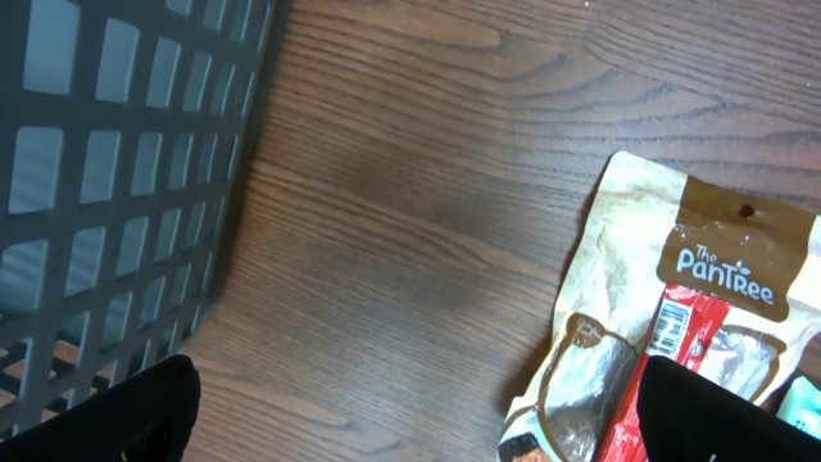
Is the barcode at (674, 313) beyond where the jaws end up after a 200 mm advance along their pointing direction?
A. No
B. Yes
A.

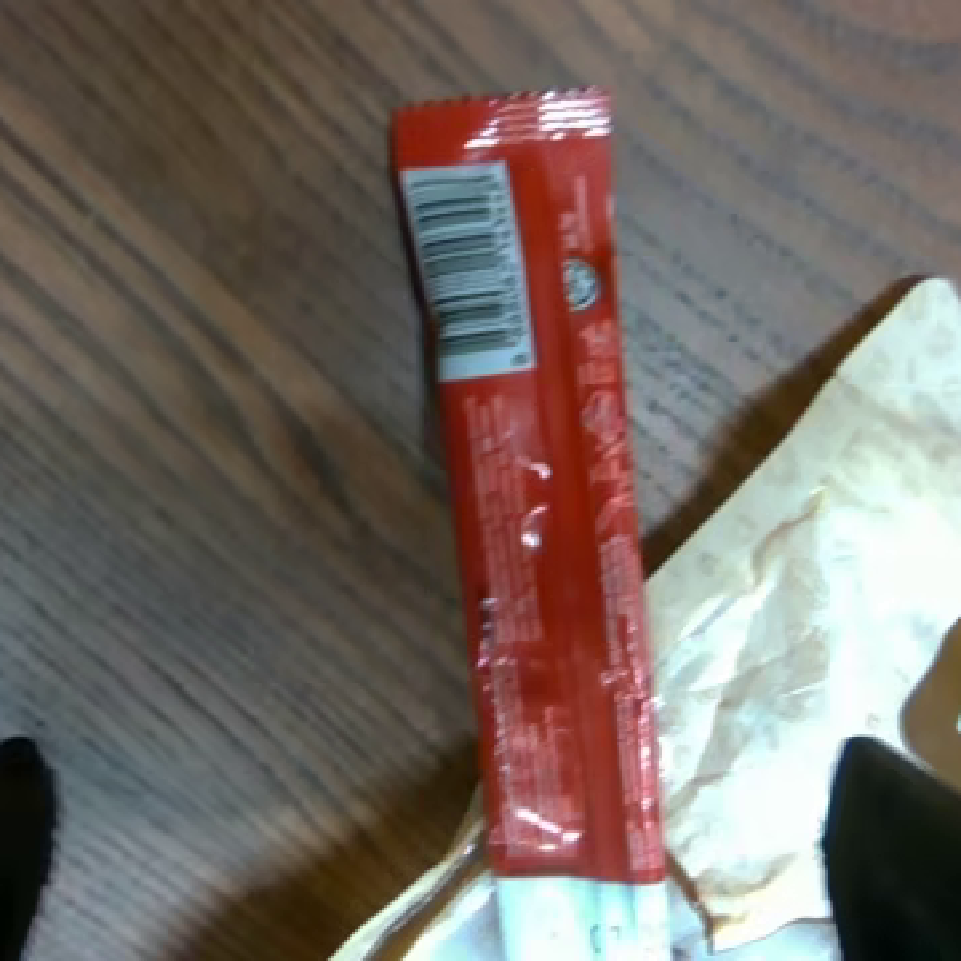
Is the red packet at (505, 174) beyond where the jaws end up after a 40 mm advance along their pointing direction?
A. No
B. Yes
B.

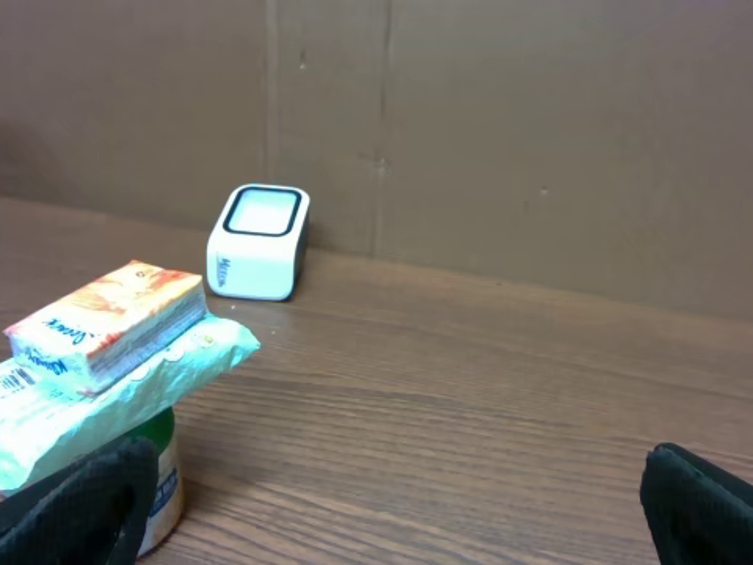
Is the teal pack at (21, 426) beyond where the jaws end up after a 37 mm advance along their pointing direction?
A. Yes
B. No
A.

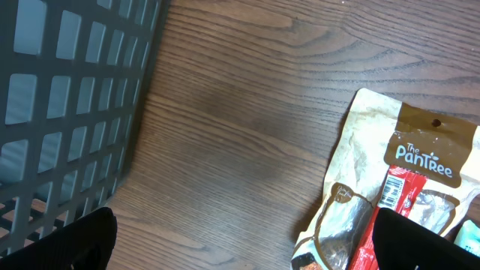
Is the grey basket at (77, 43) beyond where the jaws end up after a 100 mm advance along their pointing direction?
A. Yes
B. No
B.

